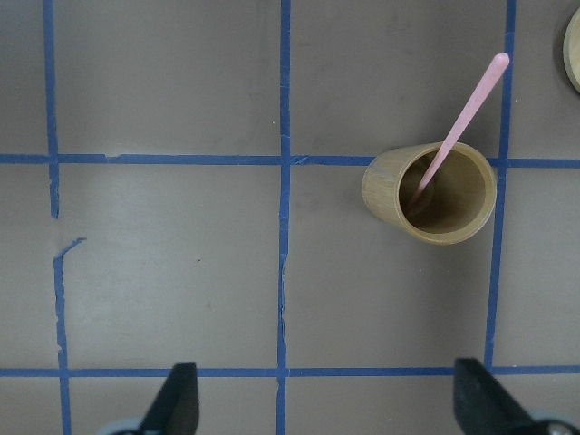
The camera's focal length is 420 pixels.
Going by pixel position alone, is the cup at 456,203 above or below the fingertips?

above

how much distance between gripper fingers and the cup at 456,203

28 centimetres

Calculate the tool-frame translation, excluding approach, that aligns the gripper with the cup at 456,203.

right: 14 centimetres, up: 4 centimetres

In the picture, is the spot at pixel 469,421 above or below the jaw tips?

below

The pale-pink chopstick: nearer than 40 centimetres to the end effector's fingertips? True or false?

true

